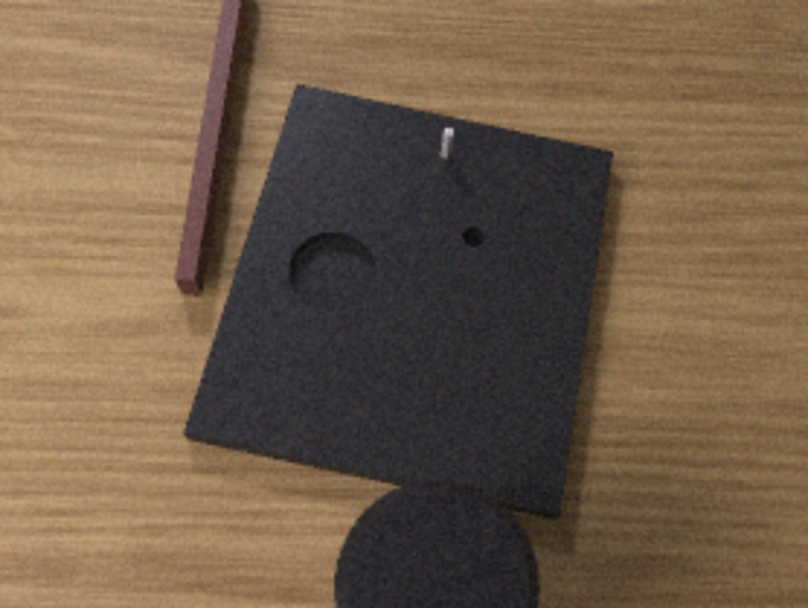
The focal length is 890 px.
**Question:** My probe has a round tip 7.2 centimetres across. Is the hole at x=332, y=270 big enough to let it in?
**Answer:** no

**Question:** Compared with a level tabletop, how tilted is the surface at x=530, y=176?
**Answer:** 0°

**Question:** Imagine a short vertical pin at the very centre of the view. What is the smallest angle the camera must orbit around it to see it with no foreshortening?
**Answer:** 68°

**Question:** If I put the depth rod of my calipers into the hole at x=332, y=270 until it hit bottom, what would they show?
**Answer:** 0.8 centimetres

